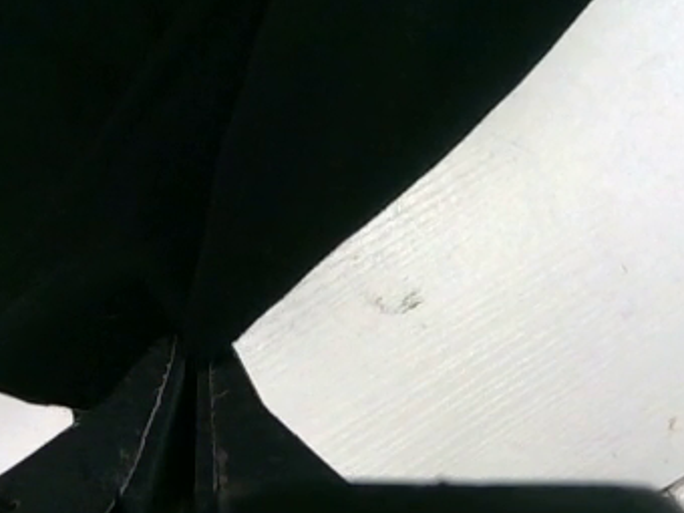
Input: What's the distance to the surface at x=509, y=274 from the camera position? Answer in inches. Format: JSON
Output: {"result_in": 12.1}
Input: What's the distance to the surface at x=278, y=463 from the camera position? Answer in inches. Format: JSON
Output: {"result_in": 3.4}
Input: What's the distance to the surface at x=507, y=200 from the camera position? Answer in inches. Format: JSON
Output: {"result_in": 11.7}
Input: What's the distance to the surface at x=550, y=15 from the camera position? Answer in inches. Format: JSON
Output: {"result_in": 10.5}
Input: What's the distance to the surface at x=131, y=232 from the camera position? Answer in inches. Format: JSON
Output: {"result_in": 9.8}
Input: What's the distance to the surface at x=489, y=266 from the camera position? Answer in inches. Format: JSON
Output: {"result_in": 12.0}
